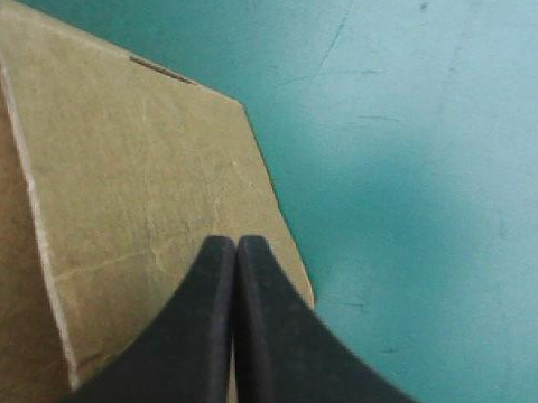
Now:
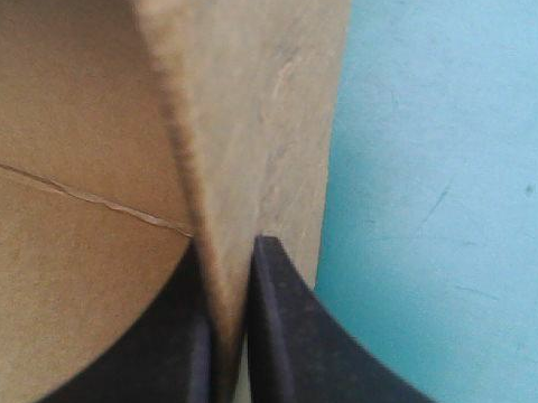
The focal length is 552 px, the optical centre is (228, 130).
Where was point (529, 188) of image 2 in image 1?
[424, 5]
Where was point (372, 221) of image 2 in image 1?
[275, 68]
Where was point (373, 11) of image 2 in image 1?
out of view
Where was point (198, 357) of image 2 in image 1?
on the gripper
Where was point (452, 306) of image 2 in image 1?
[358, 136]
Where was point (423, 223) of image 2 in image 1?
[324, 61]
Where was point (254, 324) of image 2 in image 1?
on the gripper
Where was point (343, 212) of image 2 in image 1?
[246, 65]
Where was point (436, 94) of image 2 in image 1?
out of view
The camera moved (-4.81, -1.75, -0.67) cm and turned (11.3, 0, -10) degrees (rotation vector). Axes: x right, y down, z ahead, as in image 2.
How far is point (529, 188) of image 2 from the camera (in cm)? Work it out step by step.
In image 1: (424, 5)
Lens distortion: small
With the camera's turn undone = (424, 5) rotated by (-11.3, 0, 10) degrees = (429, 150)
Parallax in x = 429 - 529 = -100 px
Pixels from centre = 429 - 228 = 201 px
Depth = (focal length * move right - pixels from centre * move ahead) / parallax = (552 * (-4.81) - 201 * (-0.67)) / (-100) = (-2655.12 - (-134.67)) / (-100) = -2520.45 / (-100) = 25.2 cm
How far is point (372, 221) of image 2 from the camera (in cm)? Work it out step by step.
In image 1: (275, 68)
Lens distortion: small
With the camera's turn undone = (275, 68) rotated by (-11.3, 0, 10) degrees = (275, 186)
Parallax in x = 275 - 372 = -97 px
Pixels from centre = 275 - 228 = 47 px
Depth = (focal length * move right - pixels from centre * move ahead) / parallax = (552 * (-4.81) - 47 * (-0.67)) / (-97) = (-2655.12 - (-31.49)) / (-97) = -2623.63 / (-97) = 27.0 cm
